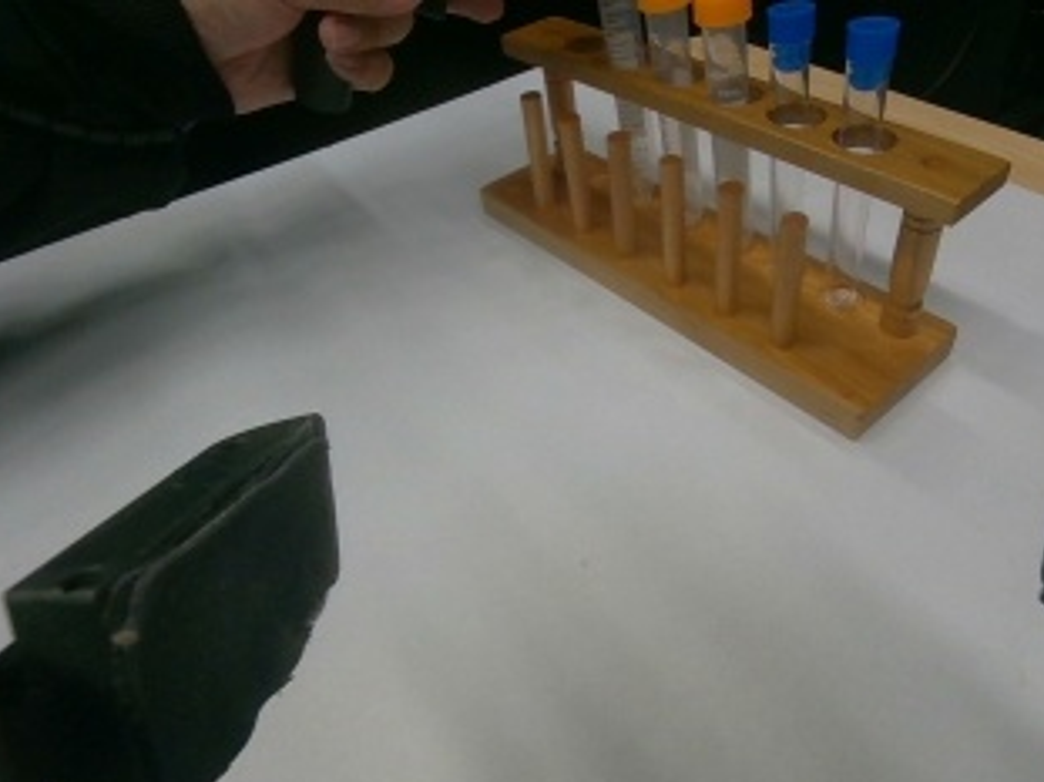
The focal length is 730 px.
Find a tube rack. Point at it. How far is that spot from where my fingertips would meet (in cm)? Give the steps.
Where the fingertips would meet: at (671, 444), depth ≈ 11.2 cm
Tube rack: at (730, 293), depth ≈ 29.6 cm
Forward = object depth - fingertip depth = 29.6 - 11.2 = 18.4 cm
Right of the fingertips ≈ 3.9 cm
Down from the fingertips ≈ -5.0 cm
Distance = √(forward² + right² + down²) = √(18.4² + 3.9² + (-5.0)²) = 19.5 cm
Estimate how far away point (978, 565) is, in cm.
23.2
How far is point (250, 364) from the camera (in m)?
0.326
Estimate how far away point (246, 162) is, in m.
0.481
